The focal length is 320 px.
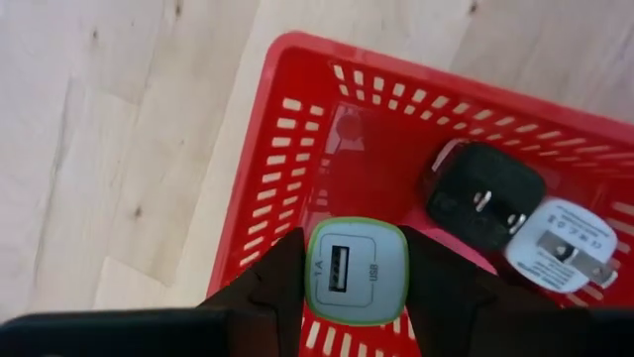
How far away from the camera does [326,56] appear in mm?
96

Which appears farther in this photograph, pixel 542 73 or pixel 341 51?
pixel 542 73

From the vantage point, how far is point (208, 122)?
166 millimetres

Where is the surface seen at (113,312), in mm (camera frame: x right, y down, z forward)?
(-23, 15, 36)

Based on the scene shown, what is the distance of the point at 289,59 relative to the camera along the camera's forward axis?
0.100m

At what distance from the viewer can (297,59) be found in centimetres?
10.2

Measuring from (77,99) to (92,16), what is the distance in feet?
0.150

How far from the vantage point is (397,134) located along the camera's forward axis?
147 mm

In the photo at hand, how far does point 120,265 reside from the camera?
7.64 inches

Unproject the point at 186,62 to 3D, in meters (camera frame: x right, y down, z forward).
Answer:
(-0.068, -0.060, 0.162)

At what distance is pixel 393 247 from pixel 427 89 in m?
0.048

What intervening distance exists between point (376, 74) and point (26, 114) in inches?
8.28

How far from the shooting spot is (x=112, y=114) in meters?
0.176

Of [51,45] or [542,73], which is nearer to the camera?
[542,73]

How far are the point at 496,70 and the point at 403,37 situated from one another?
4.2 cm

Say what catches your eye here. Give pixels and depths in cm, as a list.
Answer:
- white plug [563,243]: 10.6 cm
- black plug [483,202]: 10.8 cm
- red basket [287,149]: 12.9 cm
- green-rimmed white USB charger [358,270]: 8.8 cm

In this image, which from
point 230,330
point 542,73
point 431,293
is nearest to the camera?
point 230,330

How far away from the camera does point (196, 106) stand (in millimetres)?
166
